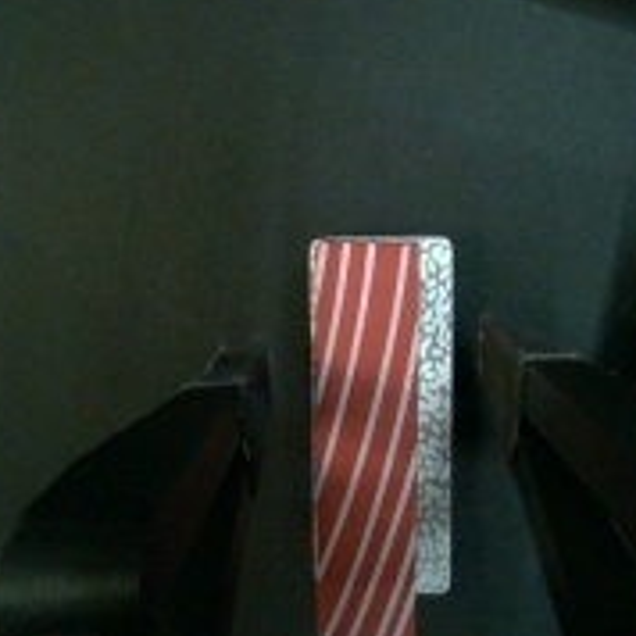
Query: How far does the salmon sushi at (x=376, y=441) lie from the point of view of this shot (centimeters)? Number only.
Result: 13.1
Query: How far does pixel (x=369, y=412) lie from the point of view of this shot (centimeters)? Number only.
Result: 13.0
Query: How far does pixel (x=133, y=498) lie from the point of view of this shot (centimeters)? Number only.
Result: 8.0
Query: How far does pixel (x=380, y=341) lie from the point of view of this shot (centimeters)? Number only.
Result: 12.9
